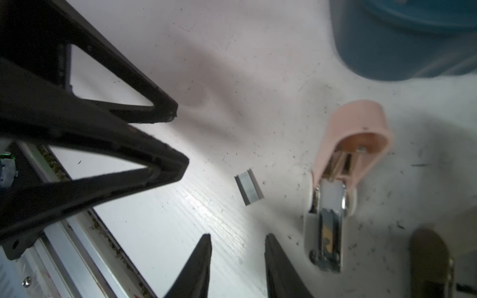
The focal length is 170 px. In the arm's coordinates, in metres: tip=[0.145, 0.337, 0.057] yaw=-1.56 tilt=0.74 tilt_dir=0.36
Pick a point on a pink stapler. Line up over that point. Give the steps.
Pink stapler: at (356, 141)
Spot straight below the gripper: (252, 224)
Error right in the picture ~ 0.059 m
Error up in the picture ~ 0.045 m
Picture right, in the arm's axes = (cos(yaw), sin(yaw)) = (cos(-1.56), sin(-1.56)) = (0.011, -1.000)
Picture up, in the arm's axes = (-sin(yaw), cos(yaw)) = (1.000, 0.011)
Move = error right * picture right + error up * picture up = 0.059 * (0.011, -1.000) + 0.045 * (1.000, 0.011) = (0.046, -0.059) m
Target = tip + move = (0.145, 0.337) + (0.046, -0.059) = (0.191, 0.278) m
Length of the move = sqrt(0.046**2 + (-0.059)**2) = 0.075 m
Lined up before moving (within 0.02 m)? 0.075 >= 0.02, so no
